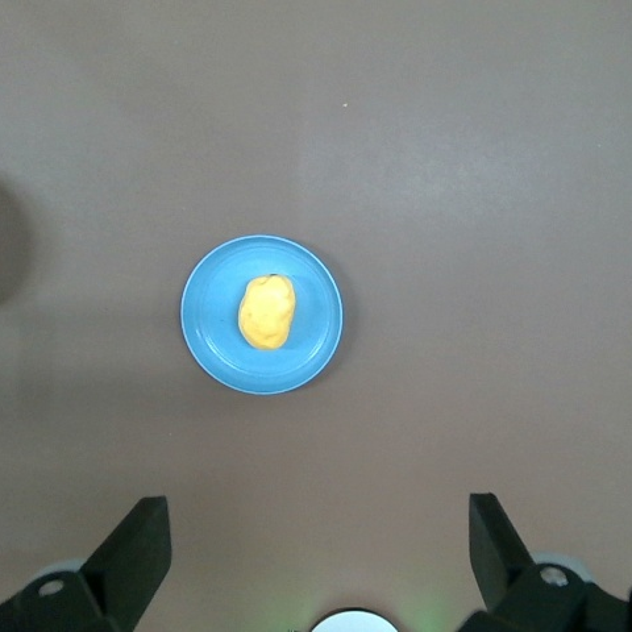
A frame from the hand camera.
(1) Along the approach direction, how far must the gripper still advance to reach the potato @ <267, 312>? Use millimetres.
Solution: 438 mm
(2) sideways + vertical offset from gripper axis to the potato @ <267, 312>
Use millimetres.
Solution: 85 mm left, then 16 mm up
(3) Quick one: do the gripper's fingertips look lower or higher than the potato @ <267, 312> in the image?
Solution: lower
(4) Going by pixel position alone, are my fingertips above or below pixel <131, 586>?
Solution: above
